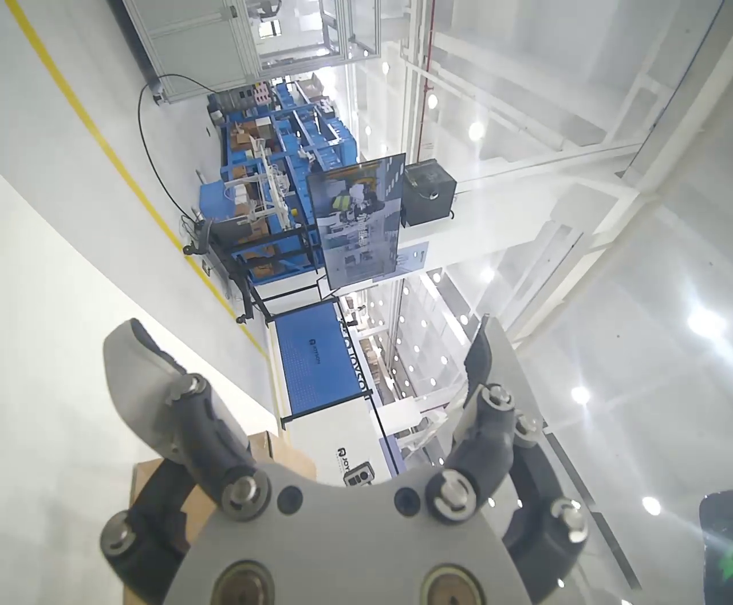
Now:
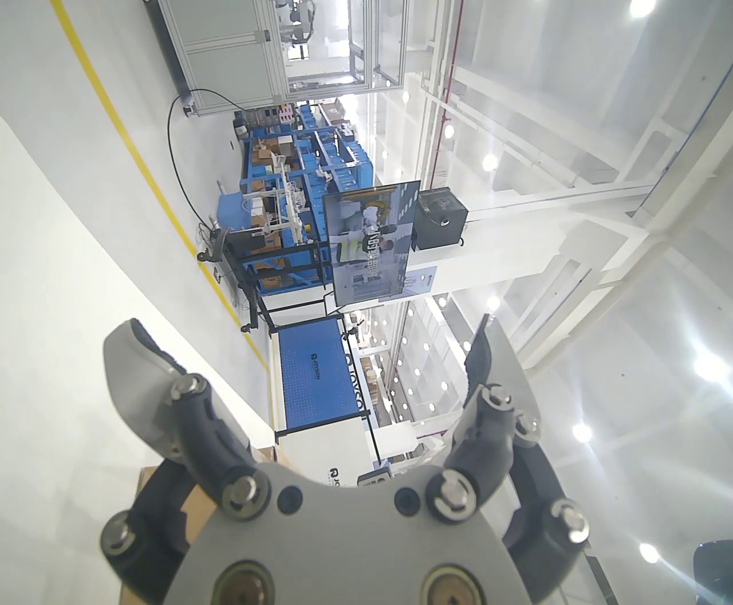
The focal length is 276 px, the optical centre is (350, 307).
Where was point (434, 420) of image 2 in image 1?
[436, 394]
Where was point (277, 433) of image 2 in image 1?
[283, 419]
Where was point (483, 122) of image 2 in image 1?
[467, 89]
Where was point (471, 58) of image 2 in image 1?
[449, 23]
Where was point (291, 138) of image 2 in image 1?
[269, 120]
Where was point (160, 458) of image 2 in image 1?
[157, 456]
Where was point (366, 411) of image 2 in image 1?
[369, 391]
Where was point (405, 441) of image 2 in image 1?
[409, 416]
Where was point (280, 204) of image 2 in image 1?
[264, 189]
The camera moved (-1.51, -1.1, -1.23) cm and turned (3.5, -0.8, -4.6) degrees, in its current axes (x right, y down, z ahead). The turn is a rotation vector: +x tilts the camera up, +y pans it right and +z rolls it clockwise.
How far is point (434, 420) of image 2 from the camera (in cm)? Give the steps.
Match in image 1: (436, 394)
Lens distortion: small
With the camera's turn undone = (436, 394) rotated by (-3.5, 0.8, 4.6) degrees = (434, 420)
Parallax in x = 434 - 434 = 0 px, too small to triangulate
Depth ≈ 602.8 cm
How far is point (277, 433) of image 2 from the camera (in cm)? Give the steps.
Match in image 1: (283, 419)
Lens distortion: small
With the camera's turn undone = (283, 419) rotated by (-3.5, 0.8, 4.6) degrees = (276, 433)
Parallax in x = 276 - 277 = -1 px, too small to triangulate
Depth ≈ 315.1 cm
